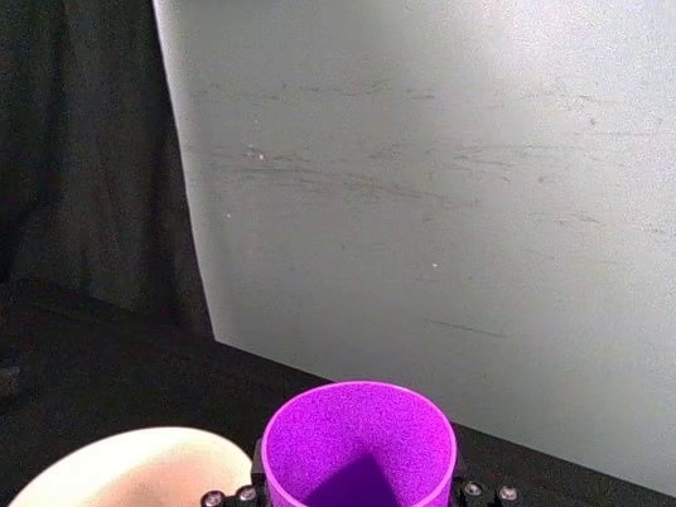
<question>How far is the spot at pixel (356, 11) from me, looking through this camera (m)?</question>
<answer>Around 0.711 meters</answer>
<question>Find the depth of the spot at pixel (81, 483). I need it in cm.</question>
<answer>Around 28.7 centimeters</answer>
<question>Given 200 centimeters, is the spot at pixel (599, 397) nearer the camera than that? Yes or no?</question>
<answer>Yes</answer>
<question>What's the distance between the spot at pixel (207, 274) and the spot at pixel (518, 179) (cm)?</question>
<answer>Around 63.1 centimeters</answer>
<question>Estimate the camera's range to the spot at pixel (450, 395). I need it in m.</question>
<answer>Around 0.788 meters</answer>
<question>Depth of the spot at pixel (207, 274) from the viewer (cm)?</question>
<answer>Around 101.1 centimeters</answer>
